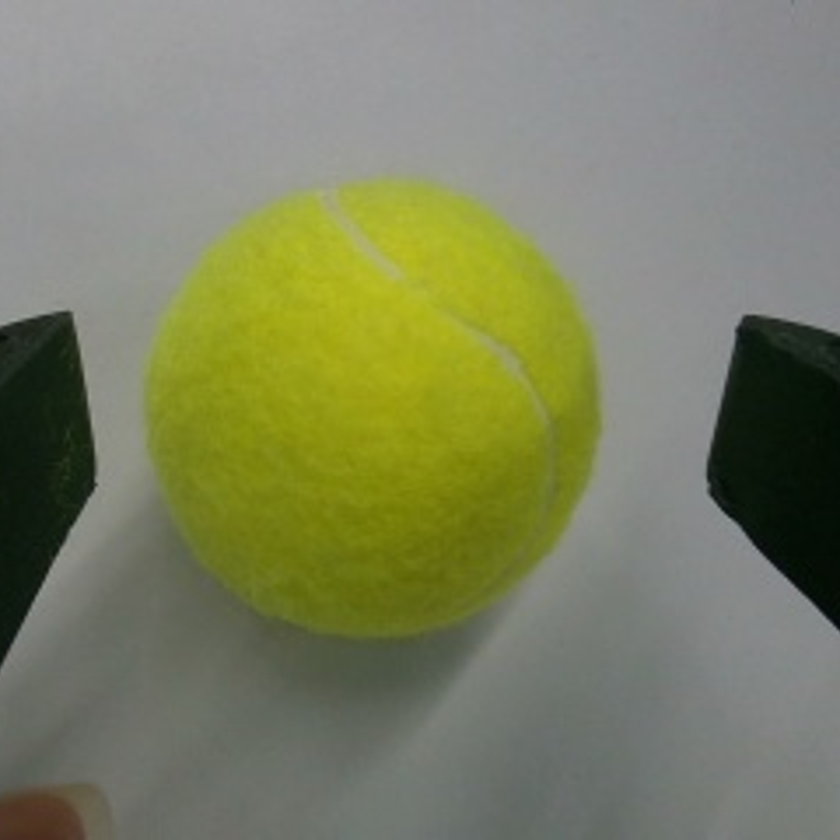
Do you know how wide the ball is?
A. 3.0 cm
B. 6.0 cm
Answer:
B. 6.0 cm
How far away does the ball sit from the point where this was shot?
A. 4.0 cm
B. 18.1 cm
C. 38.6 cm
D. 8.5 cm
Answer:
D. 8.5 cm
